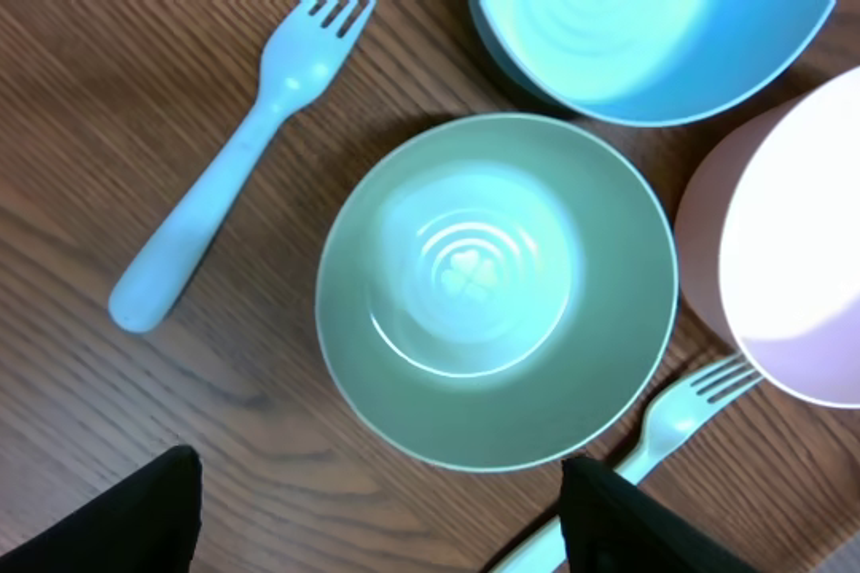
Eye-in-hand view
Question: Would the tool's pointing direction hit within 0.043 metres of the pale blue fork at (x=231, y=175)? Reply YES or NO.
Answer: NO

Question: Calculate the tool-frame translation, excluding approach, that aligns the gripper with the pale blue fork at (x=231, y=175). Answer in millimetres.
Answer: left: 57 and up: 25

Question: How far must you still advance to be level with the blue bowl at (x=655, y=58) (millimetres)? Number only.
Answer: 146

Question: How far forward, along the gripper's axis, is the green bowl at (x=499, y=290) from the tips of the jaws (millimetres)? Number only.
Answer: 120

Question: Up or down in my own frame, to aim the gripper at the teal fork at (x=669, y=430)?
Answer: down

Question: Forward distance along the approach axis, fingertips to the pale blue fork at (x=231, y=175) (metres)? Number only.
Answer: 0.122

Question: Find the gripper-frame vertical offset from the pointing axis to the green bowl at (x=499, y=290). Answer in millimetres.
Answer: down: 22

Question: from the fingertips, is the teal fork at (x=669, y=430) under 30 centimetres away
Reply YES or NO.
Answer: YES

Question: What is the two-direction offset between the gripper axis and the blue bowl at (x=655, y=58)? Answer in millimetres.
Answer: right: 105 and up: 65

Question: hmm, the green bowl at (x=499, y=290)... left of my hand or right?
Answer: right

